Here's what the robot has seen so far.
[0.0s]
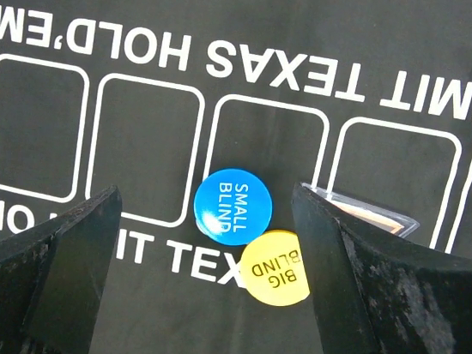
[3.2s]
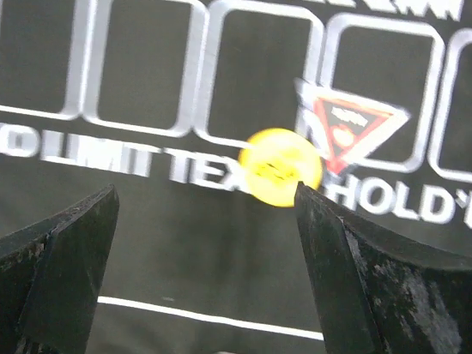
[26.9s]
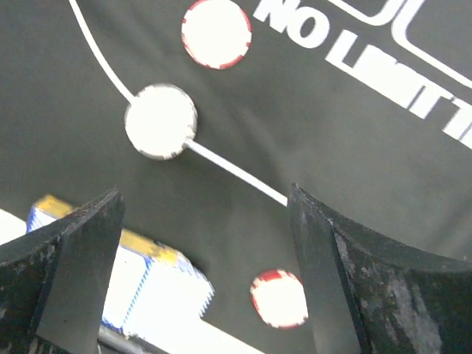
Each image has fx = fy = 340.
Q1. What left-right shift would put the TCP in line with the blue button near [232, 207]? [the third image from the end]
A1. right by 15 millimeters

